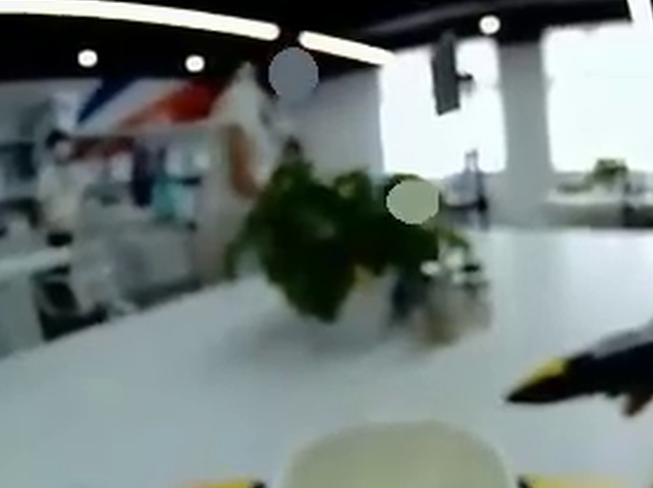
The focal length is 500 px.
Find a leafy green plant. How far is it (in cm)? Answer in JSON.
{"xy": [321, 234], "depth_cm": 72.6}
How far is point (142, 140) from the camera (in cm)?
486.7
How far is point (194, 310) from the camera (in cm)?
114.7
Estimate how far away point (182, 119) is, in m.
5.62
